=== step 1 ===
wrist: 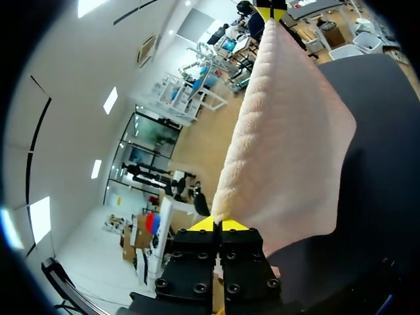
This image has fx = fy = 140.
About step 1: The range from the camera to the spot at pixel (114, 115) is 2.78 meters.
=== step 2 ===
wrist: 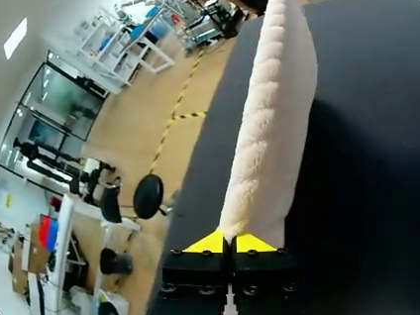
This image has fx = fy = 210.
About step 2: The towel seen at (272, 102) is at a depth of 0.11 meters.
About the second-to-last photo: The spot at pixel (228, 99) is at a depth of 2.75 meters.
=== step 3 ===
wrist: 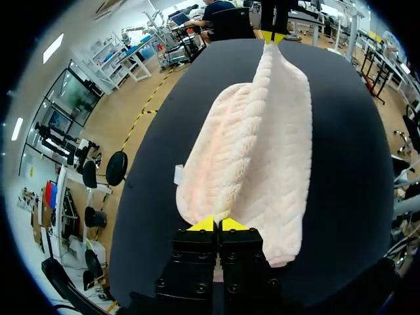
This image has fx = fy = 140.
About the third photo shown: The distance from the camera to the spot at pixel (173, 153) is 0.29 meters.
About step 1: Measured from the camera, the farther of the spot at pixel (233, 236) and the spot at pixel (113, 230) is the spot at pixel (113, 230).
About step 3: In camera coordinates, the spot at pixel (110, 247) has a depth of 1.04 meters.
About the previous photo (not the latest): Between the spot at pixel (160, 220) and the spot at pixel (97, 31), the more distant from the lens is the spot at pixel (97, 31).
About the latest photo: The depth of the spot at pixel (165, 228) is 0.23 meters.
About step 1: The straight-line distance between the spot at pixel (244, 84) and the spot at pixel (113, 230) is 4.37 meters.
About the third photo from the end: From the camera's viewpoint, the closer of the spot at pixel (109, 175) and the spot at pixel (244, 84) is the spot at pixel (244, 84).
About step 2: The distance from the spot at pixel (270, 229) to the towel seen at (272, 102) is 0.08 meters.
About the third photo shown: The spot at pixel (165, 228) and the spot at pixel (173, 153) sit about 0.15 meters from each other.
